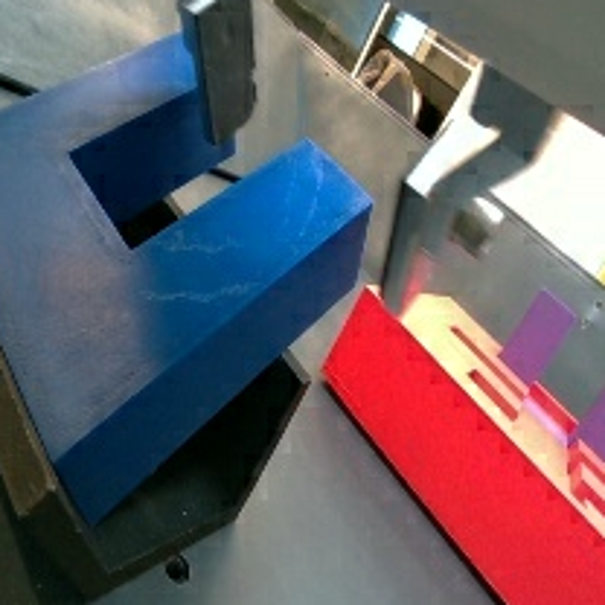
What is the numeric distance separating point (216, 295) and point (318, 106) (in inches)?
22.15

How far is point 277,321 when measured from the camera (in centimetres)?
12.5

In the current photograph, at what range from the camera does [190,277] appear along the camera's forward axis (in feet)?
0.382

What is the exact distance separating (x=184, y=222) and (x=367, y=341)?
157mm

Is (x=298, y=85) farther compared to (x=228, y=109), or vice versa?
(x=298, y=85)

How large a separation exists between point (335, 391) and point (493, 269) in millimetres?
327

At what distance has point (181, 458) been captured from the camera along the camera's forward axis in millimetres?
150

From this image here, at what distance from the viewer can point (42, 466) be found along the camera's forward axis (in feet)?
0.257

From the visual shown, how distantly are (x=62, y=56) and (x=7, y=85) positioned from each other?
0.148 ft

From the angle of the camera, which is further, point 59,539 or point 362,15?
point 362,15

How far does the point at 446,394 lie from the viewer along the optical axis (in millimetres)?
240

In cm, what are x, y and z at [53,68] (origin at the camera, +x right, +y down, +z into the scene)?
(-17.5, -12.4, 30.8)

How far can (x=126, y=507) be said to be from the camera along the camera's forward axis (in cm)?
12.5

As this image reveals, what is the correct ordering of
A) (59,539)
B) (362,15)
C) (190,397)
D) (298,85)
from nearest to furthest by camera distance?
(59,539) → (190,397) → (298,85) → (362,15)

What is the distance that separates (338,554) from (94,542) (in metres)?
0.105

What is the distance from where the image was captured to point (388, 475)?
0.252 meters

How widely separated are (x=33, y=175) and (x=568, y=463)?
1.115 feet

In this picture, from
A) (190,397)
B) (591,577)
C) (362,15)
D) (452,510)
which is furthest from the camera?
(362,15)

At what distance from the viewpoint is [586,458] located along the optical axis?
32.2 centimetres

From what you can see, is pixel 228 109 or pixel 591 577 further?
pixel 591 577

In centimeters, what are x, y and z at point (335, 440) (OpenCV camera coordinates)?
(1.7, 5.5, 24.1)

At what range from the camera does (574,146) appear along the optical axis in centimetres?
58.1

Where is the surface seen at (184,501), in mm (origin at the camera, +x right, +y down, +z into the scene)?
(-37, 46, 140)
